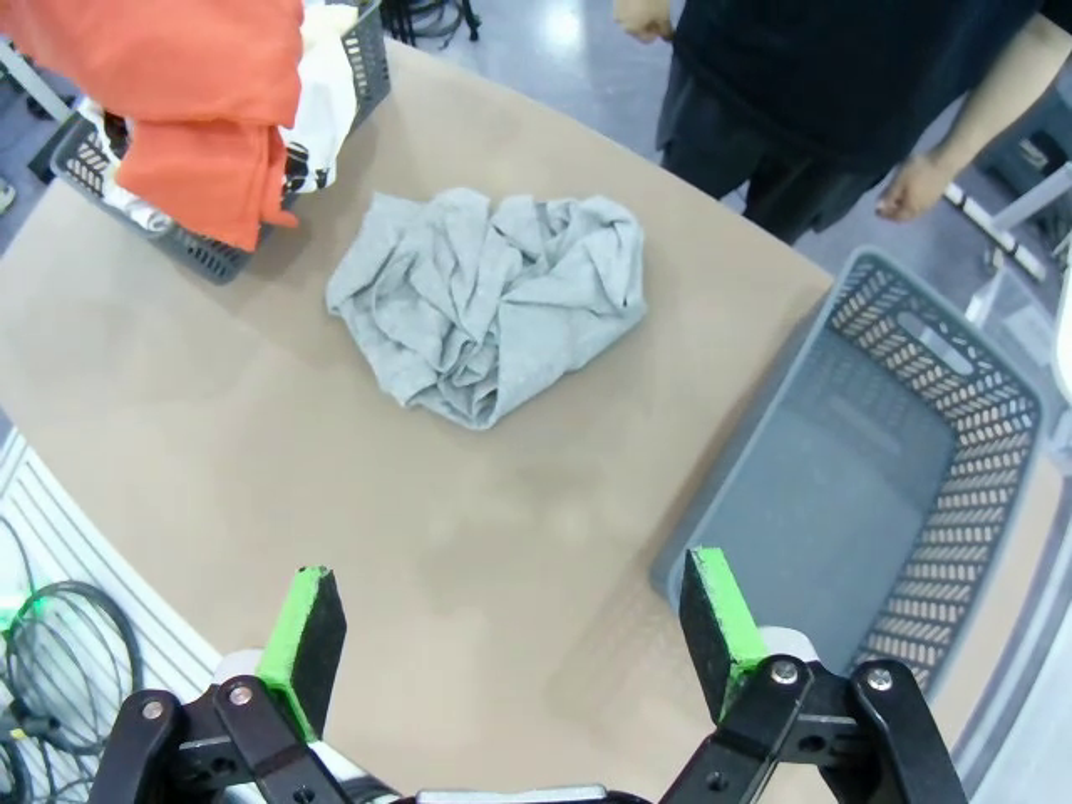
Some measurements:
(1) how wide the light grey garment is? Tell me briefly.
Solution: The light grey garment: about 269 mm.
